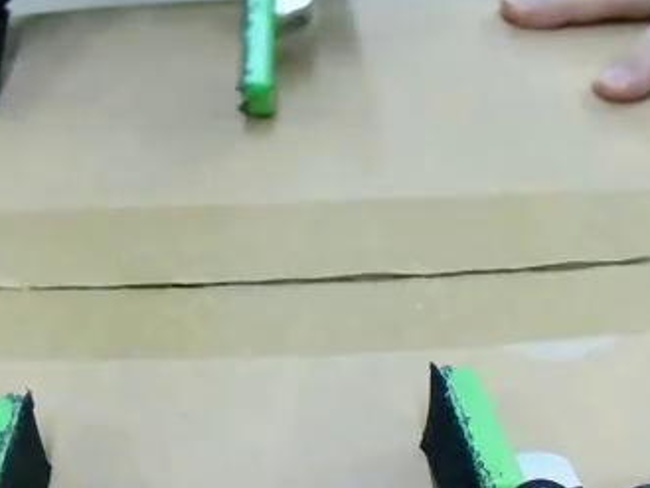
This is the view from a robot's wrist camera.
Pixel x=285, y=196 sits 7.8 inches from the camera.
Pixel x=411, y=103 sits 8.8 inches from the camera.
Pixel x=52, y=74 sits 9.0 inches from the camera.
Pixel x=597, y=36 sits 9.9 inches from the camera.
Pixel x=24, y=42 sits 9.4 inches from the camera.
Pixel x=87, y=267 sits 7.1 inches from the camera.
